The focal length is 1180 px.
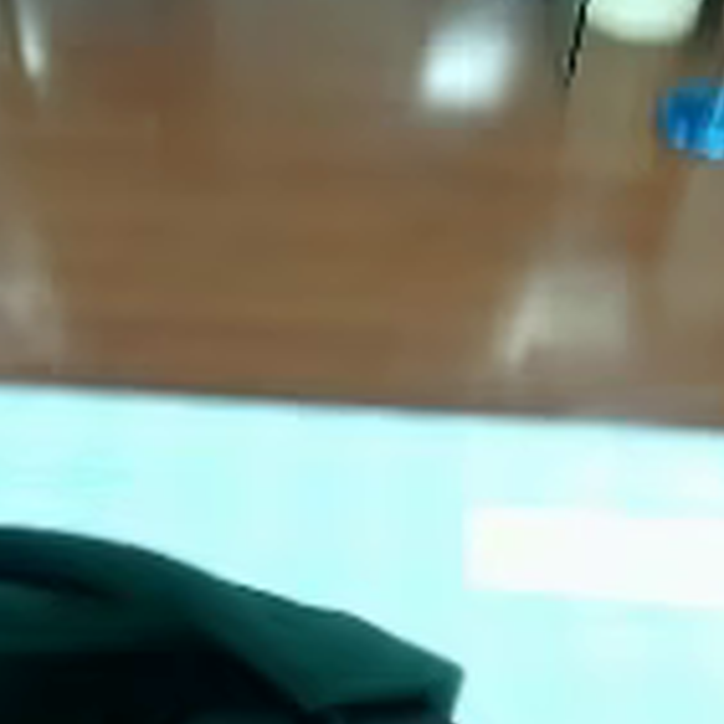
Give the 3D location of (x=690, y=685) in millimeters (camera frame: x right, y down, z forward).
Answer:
(206, 203, 738)

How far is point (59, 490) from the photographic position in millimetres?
804

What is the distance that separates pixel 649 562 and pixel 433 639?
164mm

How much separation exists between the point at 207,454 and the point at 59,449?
106 millimetres

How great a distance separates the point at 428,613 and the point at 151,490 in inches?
8.29

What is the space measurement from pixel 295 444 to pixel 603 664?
26.3cm

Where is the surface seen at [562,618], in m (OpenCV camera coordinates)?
(0.130, 0.167, 0.763)

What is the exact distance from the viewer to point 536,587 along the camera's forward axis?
778 mm

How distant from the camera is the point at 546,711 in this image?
715 mm

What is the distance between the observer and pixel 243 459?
83.4cm

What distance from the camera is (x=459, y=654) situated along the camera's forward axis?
0.739 meters

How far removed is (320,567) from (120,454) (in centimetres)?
17.1

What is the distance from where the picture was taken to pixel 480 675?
0.729 metres

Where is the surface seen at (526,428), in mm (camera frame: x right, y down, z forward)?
(121, 50, 876)

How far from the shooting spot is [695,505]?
83.6 cm

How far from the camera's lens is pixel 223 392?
2.895 feet

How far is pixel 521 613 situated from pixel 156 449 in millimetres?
280

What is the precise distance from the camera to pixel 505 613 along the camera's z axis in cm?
76.2
